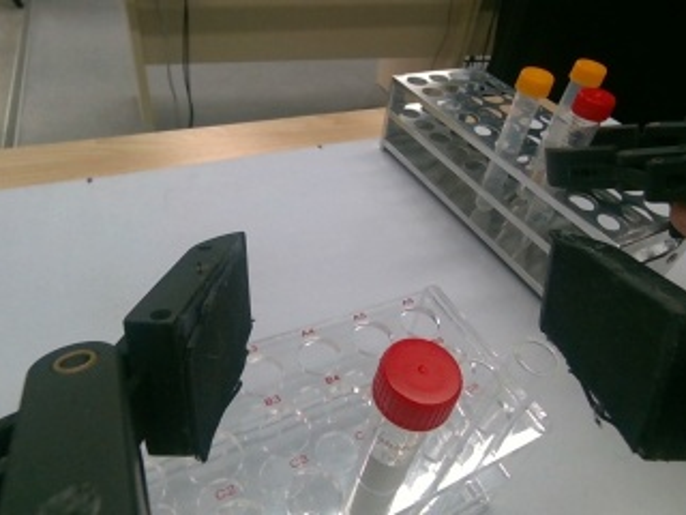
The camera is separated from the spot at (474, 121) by 35.9 cm.
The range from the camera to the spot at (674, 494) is 22.8 cm.
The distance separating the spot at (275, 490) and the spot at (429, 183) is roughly 30.2 cm.
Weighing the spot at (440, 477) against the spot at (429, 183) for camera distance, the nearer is the spot at (440, 477).
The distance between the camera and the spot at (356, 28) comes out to 155.1 cm.
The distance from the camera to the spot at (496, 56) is 147.8 cm.
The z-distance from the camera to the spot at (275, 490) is 14.3 cm.
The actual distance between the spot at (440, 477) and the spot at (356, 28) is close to 163.1 cm.
